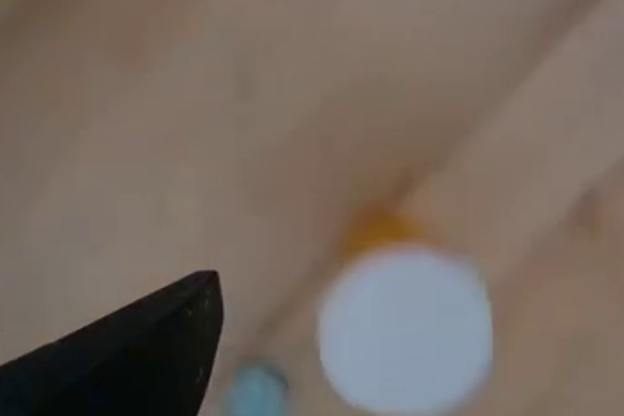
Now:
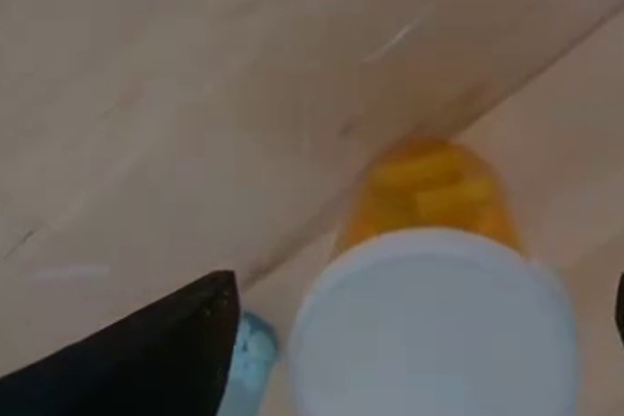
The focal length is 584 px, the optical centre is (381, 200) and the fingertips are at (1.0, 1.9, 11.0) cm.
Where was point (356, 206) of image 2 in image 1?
[338, 264]
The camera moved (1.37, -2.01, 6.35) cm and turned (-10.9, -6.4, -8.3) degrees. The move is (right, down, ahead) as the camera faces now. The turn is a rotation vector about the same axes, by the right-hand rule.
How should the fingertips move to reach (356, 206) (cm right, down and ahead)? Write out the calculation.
Match in image 1: (338, 264)
Lens distortion: small
With the camera's turn undone = (338, 264) rotated by (10.9, 6.4, 8.3) degrees = (403, 151)
Disparity in y = 151 - 206 = -55 px
Pixels from centre = 151 - 200 = -49 px
Depth = (focal length * move down - pixels from centre * move ahead) / disparity = (584 * (-2.01) - (-49) * 6.35) / (-55) = (-1173.84 - (-311.15)) / (-55) = -862.69 / (-55) = 15.7 cm
Right of the camera = (x - centre x) * depth / focal length = (356 - 381) * 15.7 / 584 = -0.7 cm
Down from the camera = (y - centre y) * depth / focal length = (206 - 200) * 15.7 / 584 = 0.2 cm
From the fingertips = (right, down, depth) - fingertips = (-0.7, 0.2, 15.7) - (1.0, 1.9, 11.0) = (-1.7, -1.7, 4.7) cm
Between the fingers? no
